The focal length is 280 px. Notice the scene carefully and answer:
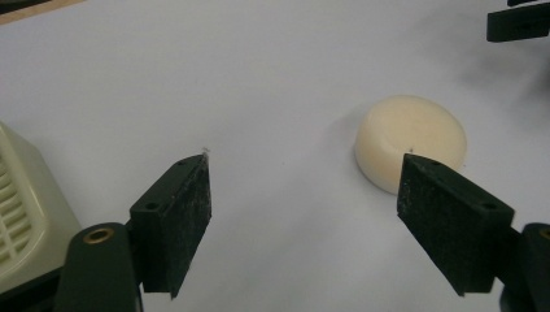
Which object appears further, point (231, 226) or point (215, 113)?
point (215, 113)

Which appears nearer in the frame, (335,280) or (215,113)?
(335,280)

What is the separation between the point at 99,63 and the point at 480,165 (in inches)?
12.96

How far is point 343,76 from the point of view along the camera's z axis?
25.4cm

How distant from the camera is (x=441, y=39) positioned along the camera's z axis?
0.950 feet

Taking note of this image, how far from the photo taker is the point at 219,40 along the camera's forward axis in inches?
11.03

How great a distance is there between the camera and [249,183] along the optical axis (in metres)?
0.189

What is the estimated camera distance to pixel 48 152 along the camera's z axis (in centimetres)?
20.0

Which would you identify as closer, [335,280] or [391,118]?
[335,280]

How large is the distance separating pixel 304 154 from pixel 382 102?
0.064 meters

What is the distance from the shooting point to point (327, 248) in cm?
16.6

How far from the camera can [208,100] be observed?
9.18 inches

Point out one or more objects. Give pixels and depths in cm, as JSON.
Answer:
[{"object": "puck", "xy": [410, 141], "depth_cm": 17.0}]

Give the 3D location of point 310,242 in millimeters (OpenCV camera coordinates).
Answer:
(21, 51, 167)

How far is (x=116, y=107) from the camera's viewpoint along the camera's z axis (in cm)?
22.7

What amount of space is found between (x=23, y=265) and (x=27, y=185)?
45 mm

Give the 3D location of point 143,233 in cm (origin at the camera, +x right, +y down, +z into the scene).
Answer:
(-3.1, 1.8, 6.7)

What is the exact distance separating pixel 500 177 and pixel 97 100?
0.312 metres
